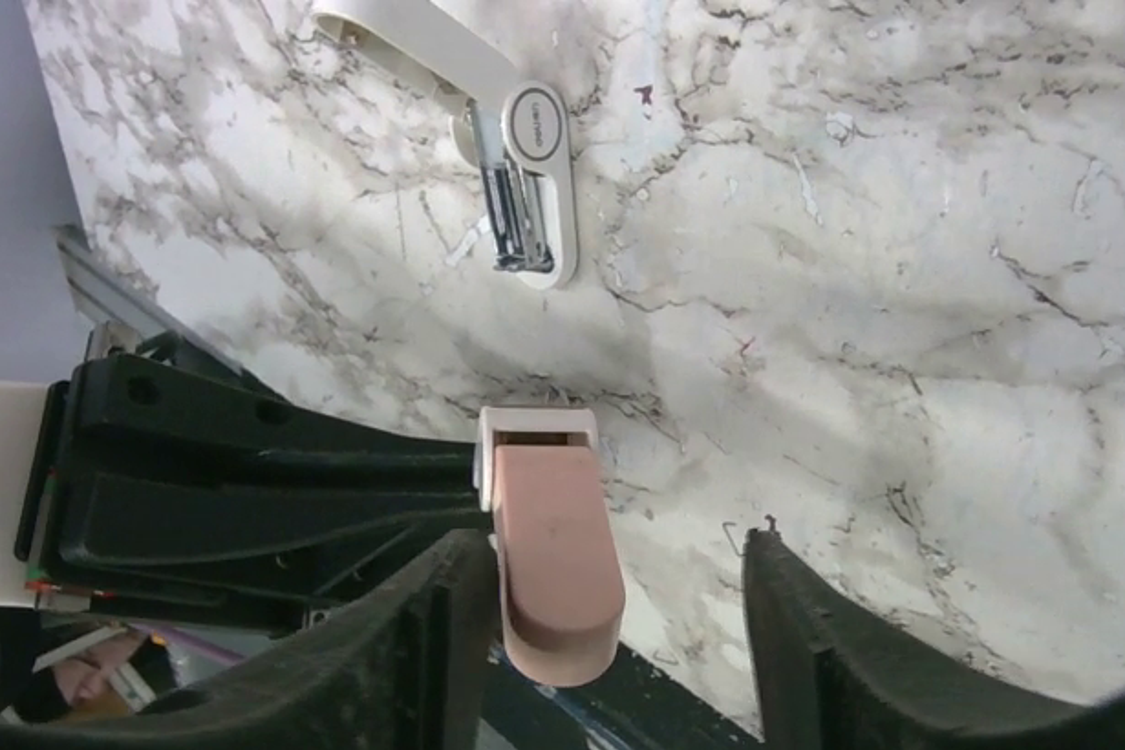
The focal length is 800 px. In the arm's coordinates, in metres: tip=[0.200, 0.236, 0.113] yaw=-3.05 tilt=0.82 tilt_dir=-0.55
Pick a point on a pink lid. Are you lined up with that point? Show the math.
Pink lid: pixel (557, 551)
Where the gripper would land if lowered straight down: (862, 396)
Gap right in the image ≈ -0.015 m
Gap up in the image ≈ -0.006 m
Image right, in the arm's axes = (cos(yaw), sin(yaw)) = (cos(-3.05), sin(-3.05)) = (-0.996, -0.091)
Image up, in the arm's axes = (-sin(yaw), cos(yaw)) = (0.091, -0.996)
Move = gap right × image right + gap up × image up = -0.015 × (-0.996, -0.091) + (-0.006) × (0.091, -0.996) = (0.014, 0.007) m
Goal = tip + move = (0.200, 0.236) + (0.014, 0.007) = (0.214, 0.243) m
Length of the move = √(0.014² + 0.007²) = 0.016 m
Lined up (within 0.02 m)? 0.016 < 0.02, so yes
